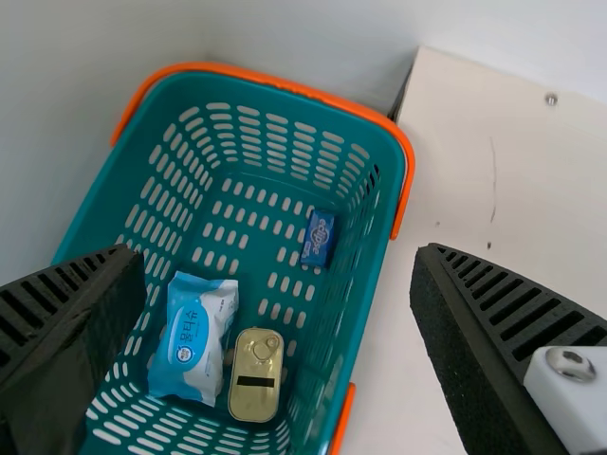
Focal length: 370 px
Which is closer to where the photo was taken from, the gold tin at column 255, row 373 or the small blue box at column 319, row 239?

the gold tin

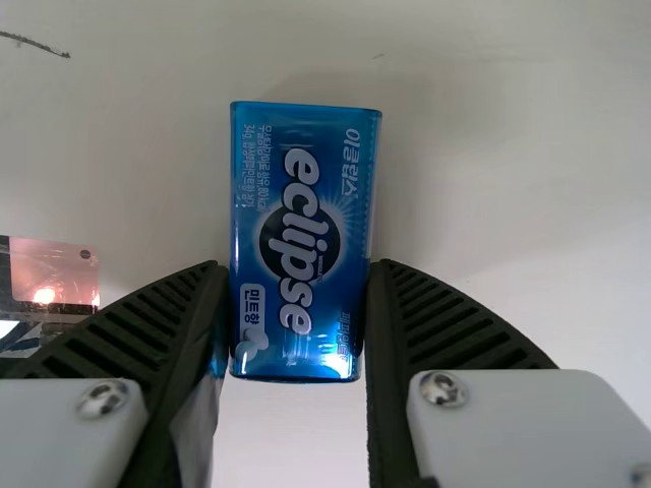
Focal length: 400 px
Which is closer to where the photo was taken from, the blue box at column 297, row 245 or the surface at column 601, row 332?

the blue box at column 297, row 245

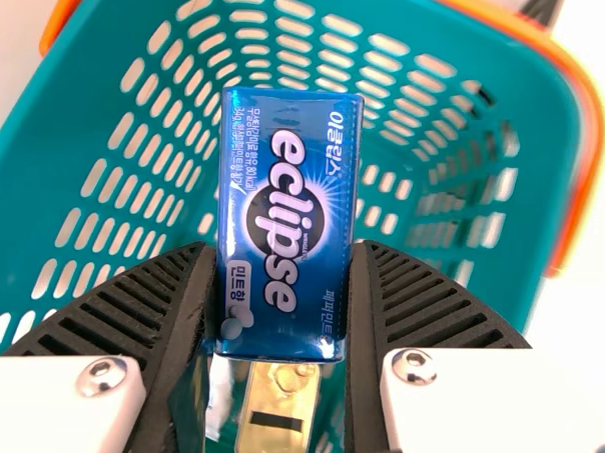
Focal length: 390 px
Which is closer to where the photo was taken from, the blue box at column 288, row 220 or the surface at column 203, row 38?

the blue box at column 288, row 220

